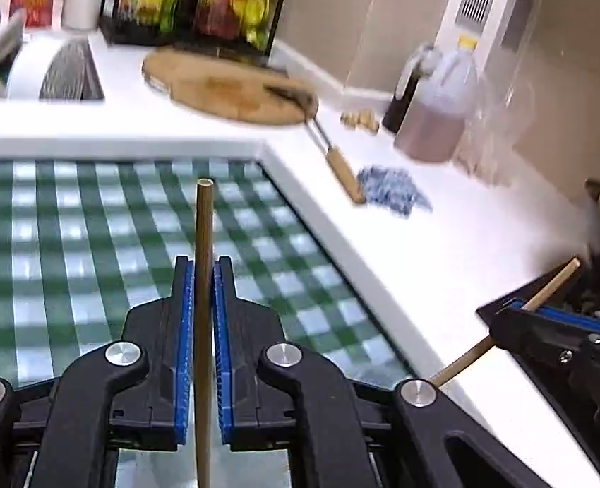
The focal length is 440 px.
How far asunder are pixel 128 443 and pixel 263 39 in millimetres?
1048

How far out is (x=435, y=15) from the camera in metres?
0.807

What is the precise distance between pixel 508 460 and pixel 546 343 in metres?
0.106

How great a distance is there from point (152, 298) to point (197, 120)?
339mm

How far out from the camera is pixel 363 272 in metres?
0.505

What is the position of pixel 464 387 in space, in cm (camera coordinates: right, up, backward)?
(16.7, -14.5, -39.5)

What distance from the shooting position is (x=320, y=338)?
461 millimetres

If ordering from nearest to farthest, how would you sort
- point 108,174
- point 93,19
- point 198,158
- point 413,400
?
1. point 413,400
2. point 108,174
3. point 198,158
4. point 93,19

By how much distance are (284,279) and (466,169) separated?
52.3cm

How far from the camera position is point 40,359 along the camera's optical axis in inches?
12.48

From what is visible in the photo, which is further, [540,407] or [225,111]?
[225,111]

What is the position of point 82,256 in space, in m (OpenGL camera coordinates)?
(-0.229, -0.019, -0.423)

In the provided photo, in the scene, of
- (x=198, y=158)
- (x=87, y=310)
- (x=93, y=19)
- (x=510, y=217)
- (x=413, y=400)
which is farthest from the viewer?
(x=93, y=19)

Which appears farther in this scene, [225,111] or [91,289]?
[225,111]

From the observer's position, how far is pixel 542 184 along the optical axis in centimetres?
84.1

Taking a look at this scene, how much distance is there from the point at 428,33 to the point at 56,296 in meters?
0.852

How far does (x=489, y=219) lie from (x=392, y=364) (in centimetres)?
37.3

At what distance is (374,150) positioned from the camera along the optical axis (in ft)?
2.540

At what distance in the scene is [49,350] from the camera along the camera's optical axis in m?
0.327

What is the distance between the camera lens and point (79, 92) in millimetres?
601

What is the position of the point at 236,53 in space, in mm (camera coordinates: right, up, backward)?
(-138, 435, -922)

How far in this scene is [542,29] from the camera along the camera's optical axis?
0.770 m

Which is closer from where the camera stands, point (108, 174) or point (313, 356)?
point (313, 356)
